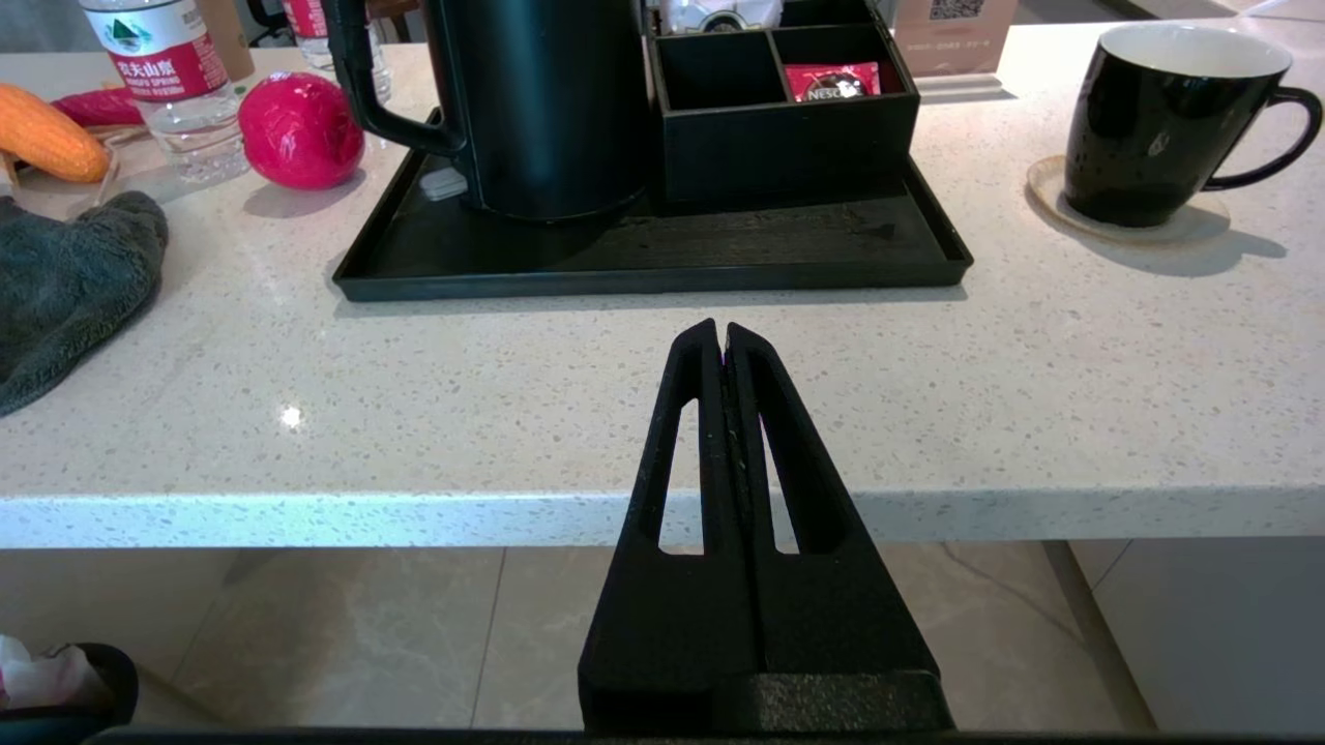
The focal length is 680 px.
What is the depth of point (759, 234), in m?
0.42
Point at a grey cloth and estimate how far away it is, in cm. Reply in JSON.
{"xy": [80, 267], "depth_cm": 37.3}
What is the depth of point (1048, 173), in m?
0.47
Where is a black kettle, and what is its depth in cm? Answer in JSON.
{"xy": [540, 132], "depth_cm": 39.7}
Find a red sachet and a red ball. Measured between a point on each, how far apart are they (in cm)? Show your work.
Red sachet: pixel (821, 81), depth: about 46.5 cm
Red ball: pixel (301, 130), depth: about 43.8 cm
Difference in the image plane: about 35.0 cm
Depth difference = 46.5 - 43.8 = 2.7 cm
Total distance = sqrt(difference in the image plane^2 + depth difference^2) = sqrt(35.0^2 + 2.7^2) = 35.1 cm
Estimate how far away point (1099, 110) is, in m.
0.38
